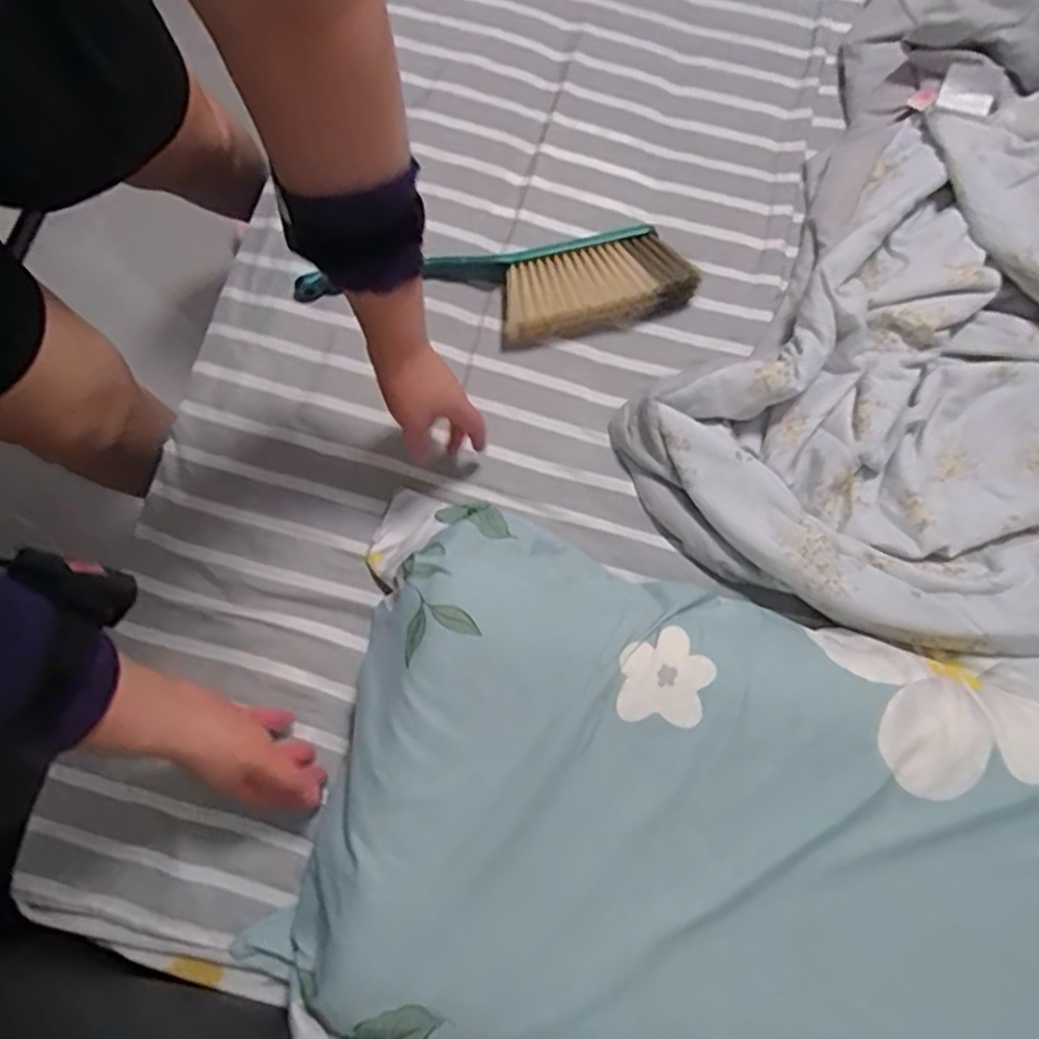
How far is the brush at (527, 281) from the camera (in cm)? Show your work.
Edges: (298, 302), (671, 248)
Physical span across the view: about 38.4 cm
Apparent span = sqrt((671 - 298)^2 + (302 - 248)^2) = 377 px
Focal length: about 710 px
Distance = focal length * physical span / apparent span = 710 * 38.4 / 377 = 72.3 cm
